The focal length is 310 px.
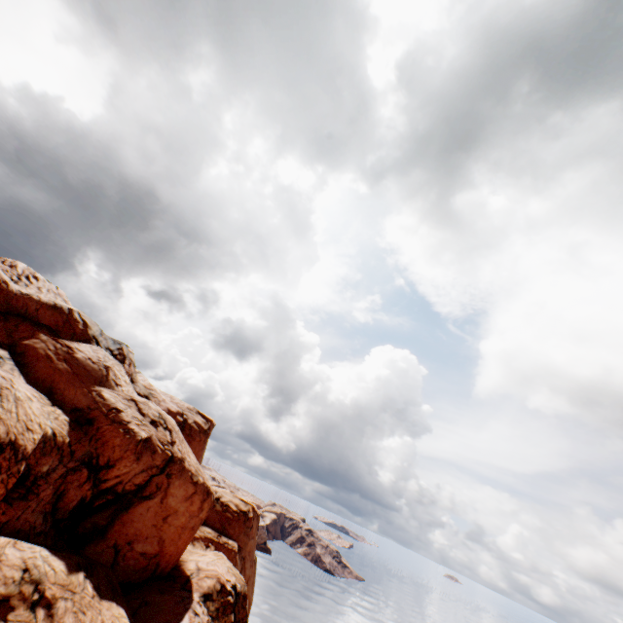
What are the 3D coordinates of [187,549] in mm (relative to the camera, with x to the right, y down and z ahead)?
(-13559, 26002, 34031)

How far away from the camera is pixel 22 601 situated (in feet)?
47.5

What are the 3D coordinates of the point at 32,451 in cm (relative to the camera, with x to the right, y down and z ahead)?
(-1621, 812, 1811)

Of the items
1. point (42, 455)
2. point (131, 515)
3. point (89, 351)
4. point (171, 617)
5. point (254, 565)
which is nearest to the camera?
point (42, 455)

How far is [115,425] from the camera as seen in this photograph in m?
25.0

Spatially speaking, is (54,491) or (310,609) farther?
(310,609)

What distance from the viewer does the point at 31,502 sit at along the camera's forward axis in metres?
18.8

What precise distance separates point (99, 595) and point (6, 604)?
19.3 feet

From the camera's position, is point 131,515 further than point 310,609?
No

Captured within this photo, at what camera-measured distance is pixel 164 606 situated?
80.1 ft

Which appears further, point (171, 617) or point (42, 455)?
point (171, 617)

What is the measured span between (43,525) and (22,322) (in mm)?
15285

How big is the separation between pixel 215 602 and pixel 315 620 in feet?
219

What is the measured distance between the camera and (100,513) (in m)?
24.7

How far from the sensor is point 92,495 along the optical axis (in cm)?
2303

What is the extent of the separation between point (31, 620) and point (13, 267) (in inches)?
1257

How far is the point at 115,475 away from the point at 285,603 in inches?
3062

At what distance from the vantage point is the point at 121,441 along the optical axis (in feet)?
80.1

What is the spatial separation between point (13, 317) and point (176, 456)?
58.8 feet

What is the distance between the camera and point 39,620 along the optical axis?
14.5 meters

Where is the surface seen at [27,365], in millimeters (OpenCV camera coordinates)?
(-21478, 4089, 23578)

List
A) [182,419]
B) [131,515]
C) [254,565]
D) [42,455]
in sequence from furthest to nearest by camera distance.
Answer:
[254,565] → [182,419] → [131,515] → [42,455]

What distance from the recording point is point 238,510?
1912 inches
